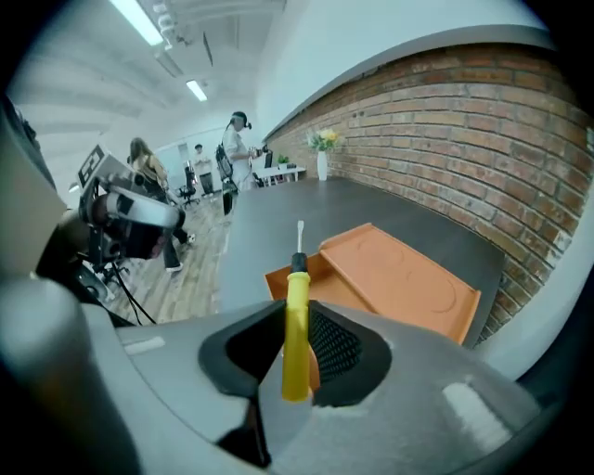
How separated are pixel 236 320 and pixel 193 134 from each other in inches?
216.71

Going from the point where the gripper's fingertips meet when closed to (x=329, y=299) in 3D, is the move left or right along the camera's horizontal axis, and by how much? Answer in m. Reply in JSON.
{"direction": "right", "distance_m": 0.063}

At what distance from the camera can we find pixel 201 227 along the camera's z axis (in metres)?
2.433

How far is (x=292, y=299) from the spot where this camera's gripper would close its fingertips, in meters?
0.005

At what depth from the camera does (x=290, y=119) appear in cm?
161.6

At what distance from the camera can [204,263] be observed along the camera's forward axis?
1.549 metres

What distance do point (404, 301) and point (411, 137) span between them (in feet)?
2.334

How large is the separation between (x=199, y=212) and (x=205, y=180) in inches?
61.80

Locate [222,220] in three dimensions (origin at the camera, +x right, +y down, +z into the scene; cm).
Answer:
(-149.5, -27.7, 258.4)

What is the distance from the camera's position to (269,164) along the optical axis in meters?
2.644

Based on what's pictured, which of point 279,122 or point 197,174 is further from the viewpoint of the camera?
point 197,174

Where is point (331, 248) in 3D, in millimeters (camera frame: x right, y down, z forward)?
(62, 25, 250)

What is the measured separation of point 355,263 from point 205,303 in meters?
1.406

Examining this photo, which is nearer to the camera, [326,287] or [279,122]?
[326,287]

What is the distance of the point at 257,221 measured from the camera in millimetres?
537

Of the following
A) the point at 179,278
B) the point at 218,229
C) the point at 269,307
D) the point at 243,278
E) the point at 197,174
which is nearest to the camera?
the point at 269,307

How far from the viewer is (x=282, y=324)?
0.102m

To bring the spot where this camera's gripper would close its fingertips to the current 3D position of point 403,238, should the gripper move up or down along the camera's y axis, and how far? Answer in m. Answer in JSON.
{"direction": "up", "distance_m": 0.040}

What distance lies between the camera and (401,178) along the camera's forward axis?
581 millimetres

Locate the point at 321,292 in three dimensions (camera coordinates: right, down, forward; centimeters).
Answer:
(4.4, 10.8, 24.5)

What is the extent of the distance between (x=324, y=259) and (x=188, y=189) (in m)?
5.348

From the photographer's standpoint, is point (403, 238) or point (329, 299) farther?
point (403, 238)

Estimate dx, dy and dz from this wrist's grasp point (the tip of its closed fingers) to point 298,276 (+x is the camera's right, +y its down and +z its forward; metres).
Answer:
(0.008, -0.016, 0.012)

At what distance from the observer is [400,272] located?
0.592ft

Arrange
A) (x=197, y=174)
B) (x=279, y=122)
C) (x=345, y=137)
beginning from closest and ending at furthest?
(x=345, y=137), (x=279, y=122), (x=197, y=174)

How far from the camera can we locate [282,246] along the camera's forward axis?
384 millimetres

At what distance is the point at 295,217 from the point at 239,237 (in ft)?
0.702
